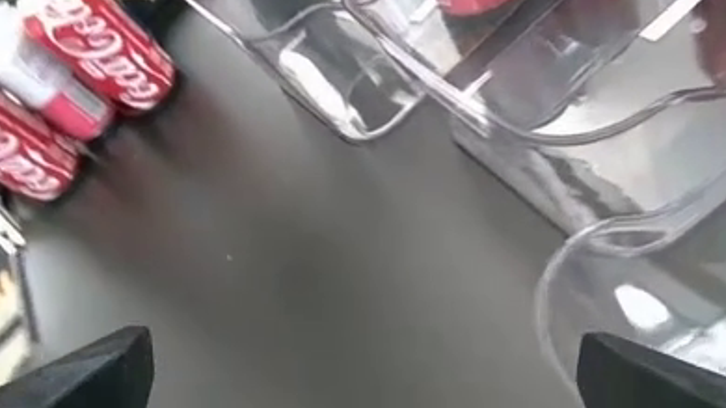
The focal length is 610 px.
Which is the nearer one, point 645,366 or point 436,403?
point 645,366

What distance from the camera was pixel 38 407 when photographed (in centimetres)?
6.8

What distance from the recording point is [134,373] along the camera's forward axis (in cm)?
9.3

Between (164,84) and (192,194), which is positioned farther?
(164,84)

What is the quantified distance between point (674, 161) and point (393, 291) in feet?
0.465

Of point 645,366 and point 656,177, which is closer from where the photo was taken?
point 645,366

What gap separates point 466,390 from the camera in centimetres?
27.0

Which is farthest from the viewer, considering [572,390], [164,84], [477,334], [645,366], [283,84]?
[164,84]

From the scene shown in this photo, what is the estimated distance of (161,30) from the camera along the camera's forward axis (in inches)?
23.95

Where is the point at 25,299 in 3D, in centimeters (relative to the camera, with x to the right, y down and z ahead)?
(-28.2, 7.9, 47.6)

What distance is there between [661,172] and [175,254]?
29.8 centimetres

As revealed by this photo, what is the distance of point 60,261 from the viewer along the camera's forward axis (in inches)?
18.80

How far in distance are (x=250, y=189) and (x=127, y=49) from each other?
180mm

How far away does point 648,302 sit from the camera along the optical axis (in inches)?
10.02

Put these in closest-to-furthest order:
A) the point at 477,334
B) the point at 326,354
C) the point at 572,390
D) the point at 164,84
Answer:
the point at 572,390, the point at 477,334, the point at 326,354, the point at 164,84

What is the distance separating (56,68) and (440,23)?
0.323 metres

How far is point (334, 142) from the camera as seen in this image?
0.396 meters

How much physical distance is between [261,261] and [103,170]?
0.234m

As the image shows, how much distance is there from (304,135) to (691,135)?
0.746 feet

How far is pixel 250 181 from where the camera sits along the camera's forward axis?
0.416 meters

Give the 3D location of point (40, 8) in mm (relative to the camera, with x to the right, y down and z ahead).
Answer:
(-242, -146, 440)

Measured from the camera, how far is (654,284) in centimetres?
25.8

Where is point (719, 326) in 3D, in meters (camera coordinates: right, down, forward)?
(0.135, 0.047, 0.238)
